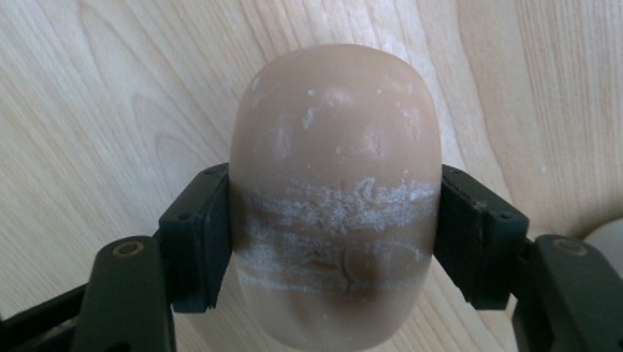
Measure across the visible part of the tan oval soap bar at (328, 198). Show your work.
Real span ≈ 5.4 cm
Edges: (231, 198), (438, 198)
Apparent span = 438 − 231 = 207 px
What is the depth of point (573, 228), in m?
0.139
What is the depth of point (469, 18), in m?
0.108
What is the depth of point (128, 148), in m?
0.117
